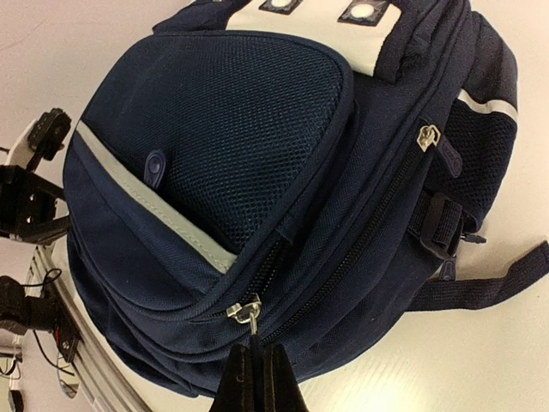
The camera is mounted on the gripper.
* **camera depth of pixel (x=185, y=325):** 0.127 m
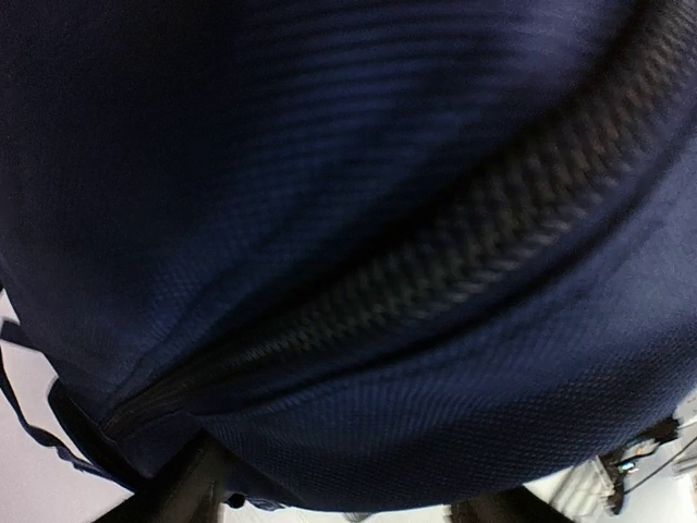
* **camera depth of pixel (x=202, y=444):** 0.078 m
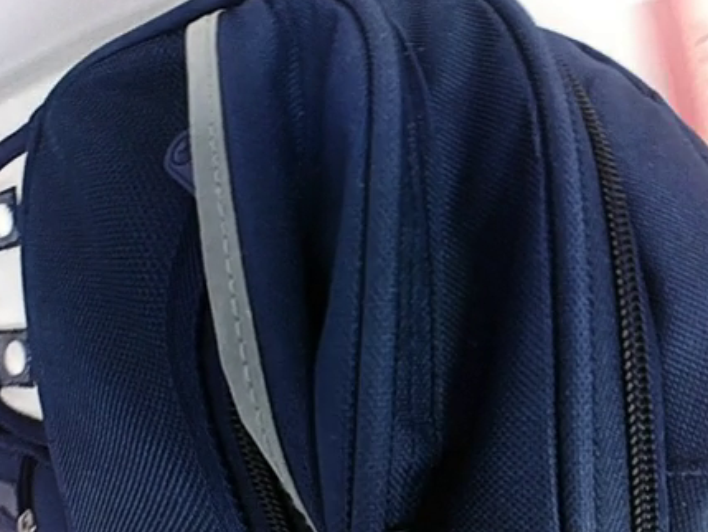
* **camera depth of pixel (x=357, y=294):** 0.081 m
